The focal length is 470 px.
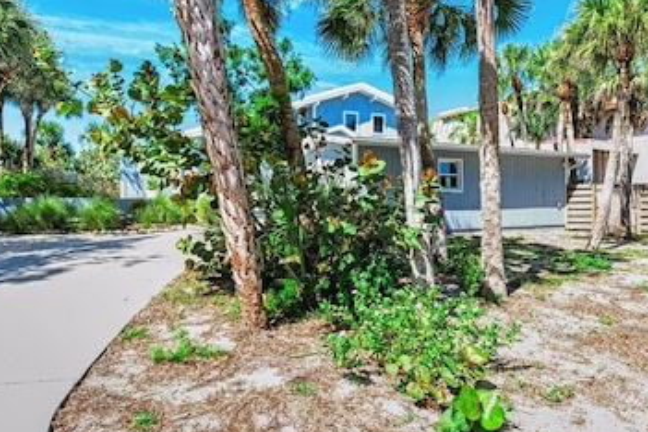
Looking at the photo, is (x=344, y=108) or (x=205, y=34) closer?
(x=205, y=34)

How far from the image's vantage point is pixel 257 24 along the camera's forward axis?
21.3 feet

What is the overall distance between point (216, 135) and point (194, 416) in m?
2.21

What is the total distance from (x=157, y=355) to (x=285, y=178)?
213cm

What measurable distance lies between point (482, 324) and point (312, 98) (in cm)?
1393

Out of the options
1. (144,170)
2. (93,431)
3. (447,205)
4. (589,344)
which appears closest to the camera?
(93,431)

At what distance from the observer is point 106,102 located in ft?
17.2

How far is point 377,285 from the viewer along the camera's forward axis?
4.71 metres

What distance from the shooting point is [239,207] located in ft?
13.7

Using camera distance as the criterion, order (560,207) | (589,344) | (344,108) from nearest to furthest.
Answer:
(589,344)
(560,207)
(344,108)

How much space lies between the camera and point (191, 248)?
6007 millimetres

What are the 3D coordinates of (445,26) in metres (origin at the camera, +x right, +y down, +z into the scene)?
(2.53, -3.92, 9.44)

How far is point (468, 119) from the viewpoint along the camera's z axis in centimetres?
2729

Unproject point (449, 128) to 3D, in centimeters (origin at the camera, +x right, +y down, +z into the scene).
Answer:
(842, -591, 3078)

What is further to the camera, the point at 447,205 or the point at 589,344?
the point at 447,205

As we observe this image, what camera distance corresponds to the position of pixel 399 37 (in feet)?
18.0

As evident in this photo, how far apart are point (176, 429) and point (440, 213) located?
4.65 metres

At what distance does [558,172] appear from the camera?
16344 millimetres

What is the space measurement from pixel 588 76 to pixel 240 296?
1801 cm

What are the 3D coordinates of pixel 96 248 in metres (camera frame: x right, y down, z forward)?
(-5.09, 0.70, 10.58)

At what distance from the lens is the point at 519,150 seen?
47.8 feet

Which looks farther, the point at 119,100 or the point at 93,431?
the point at 119,100

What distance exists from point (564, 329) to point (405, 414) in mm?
2814
